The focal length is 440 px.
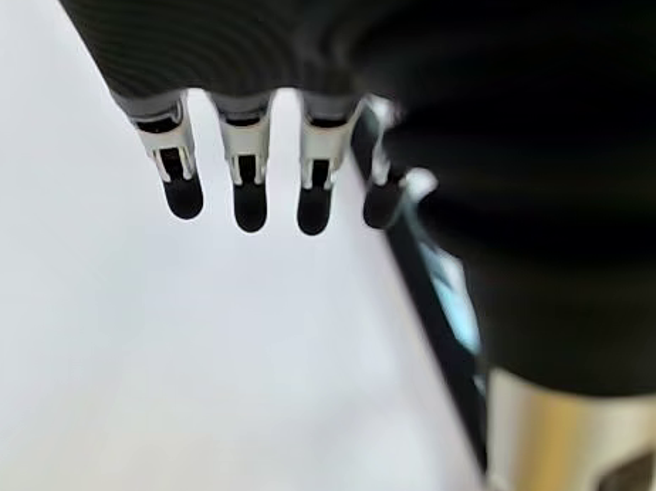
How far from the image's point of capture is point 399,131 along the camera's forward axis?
6.3 centimetres

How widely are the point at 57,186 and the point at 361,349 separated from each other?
0.135 meters

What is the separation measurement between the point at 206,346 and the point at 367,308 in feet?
0.248

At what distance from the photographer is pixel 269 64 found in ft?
0.244

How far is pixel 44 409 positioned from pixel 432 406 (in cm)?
14.9

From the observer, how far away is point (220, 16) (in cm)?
6.7

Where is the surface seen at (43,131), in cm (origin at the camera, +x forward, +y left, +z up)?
(17.1, 10.8, 4.3)

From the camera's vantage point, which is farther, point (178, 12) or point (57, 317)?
point (57, 317)

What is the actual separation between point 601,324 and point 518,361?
0.017m

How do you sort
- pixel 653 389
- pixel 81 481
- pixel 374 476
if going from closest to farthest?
pixel 653 389 < pixel 81 481 < pixel 374 476

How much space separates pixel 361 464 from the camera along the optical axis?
0.163 metres

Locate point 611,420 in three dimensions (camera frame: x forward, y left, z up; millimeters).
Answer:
(70, -45, -28)

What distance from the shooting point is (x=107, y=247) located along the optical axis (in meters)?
0.162

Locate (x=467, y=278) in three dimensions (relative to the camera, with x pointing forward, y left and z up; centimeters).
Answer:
(7.1, -2.2, -0.5)

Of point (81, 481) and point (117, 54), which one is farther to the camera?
point (81, 481)

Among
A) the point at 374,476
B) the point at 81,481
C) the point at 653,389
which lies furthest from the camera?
the point at 374,476

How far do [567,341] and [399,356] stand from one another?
13.8 centimetres

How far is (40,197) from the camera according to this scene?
0.159 metres

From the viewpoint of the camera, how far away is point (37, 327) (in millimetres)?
141

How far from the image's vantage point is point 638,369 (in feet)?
0.202

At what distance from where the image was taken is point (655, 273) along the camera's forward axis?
0.164 feet

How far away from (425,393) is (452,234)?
144 millimetres

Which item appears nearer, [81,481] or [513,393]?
[513,393]
